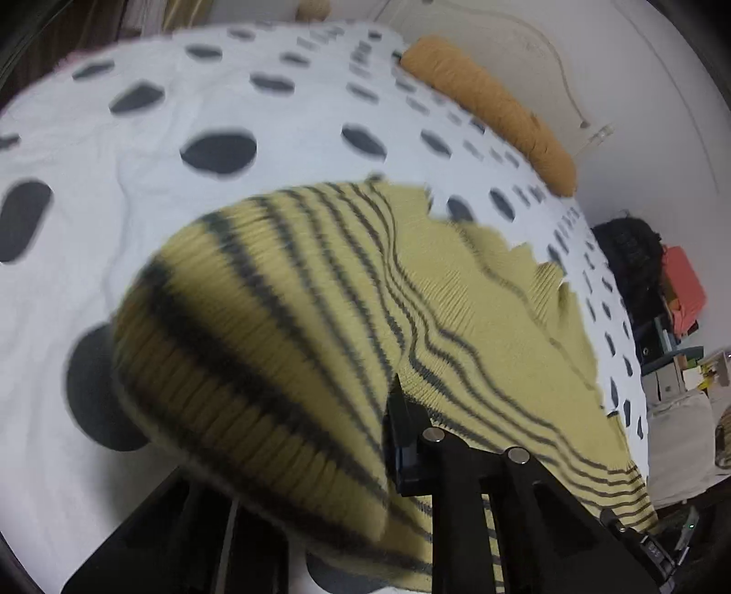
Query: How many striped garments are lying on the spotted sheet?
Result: One
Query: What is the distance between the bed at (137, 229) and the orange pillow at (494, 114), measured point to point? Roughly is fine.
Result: Straight line: 1041 millimetres.
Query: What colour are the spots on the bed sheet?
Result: Black
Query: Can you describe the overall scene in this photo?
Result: A yellowish knitted garment with dark stripes lies on a bed with a white sheet covered in dark spots. An orange-brown cushion rests near the headboard, and assorted belongings are visible to the right. Parts of a black gripper appear at the bottom of the view.
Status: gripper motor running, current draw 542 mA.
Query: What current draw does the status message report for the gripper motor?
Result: The reported current draw is 542 mA.
